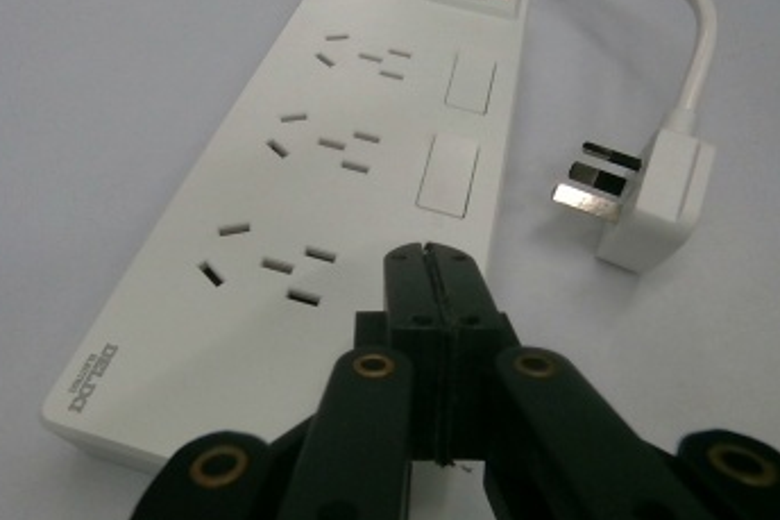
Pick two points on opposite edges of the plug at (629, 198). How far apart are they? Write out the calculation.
Actual size ~ 4.3 cm
Endpoints: (599, 257), (669, 124)
Apparent size = sqrt((669 - 599)**2 + (257 - 124)**2) = 150 px
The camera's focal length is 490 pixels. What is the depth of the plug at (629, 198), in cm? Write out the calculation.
Distance = focal length * actual size / apparent size = 490 * 4.3 / 150 = 14.0 cm
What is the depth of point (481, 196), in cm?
14.0
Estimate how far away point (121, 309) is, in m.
0.11
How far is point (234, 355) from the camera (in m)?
0.11
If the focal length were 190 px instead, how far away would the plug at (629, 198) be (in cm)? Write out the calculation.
Distance = focal length * actual size / apparent size = 190 * 4.3 / 150 = 5.4 cm
